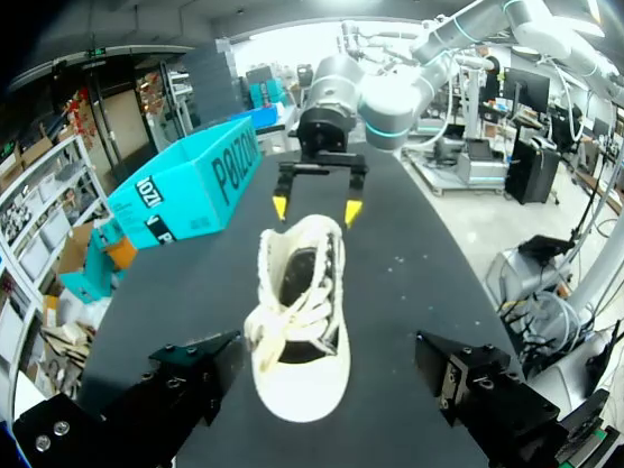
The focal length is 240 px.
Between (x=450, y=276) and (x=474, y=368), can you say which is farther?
(x=450, y=276)

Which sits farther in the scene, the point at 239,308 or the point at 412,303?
the point at 239,308

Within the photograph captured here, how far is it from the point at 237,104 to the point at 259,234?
1526mm

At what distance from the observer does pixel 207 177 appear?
0.40m

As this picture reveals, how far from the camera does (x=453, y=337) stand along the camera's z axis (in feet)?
0.70

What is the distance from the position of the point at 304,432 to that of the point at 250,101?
2049mm

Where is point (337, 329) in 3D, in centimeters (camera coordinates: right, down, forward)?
(2.2, 8.5, 19.8)

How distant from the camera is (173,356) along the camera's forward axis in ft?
0.21

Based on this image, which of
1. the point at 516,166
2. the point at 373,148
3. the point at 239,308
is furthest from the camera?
the point at 516,166

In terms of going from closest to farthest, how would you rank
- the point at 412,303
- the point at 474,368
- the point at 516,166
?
the point at 474,368 → the point at 412,303 → the point at 516,166

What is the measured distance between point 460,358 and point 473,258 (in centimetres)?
144.1

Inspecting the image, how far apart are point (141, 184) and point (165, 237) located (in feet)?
0.44

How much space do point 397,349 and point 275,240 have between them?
177mm

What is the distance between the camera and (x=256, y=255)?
38.0 cm

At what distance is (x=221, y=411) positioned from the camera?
0.624ft

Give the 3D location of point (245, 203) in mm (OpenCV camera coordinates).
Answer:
(-153, -71, 528)

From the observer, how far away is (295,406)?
159 millimetres

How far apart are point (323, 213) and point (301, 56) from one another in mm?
4339

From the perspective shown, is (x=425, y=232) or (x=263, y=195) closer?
(x=425, y=232)

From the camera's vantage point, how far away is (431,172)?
190.3 centimetres

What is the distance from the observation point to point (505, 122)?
1.51 meters

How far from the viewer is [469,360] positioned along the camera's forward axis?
0.06 m

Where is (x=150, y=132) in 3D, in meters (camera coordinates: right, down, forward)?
(-2.336, -1.504, 2.623)
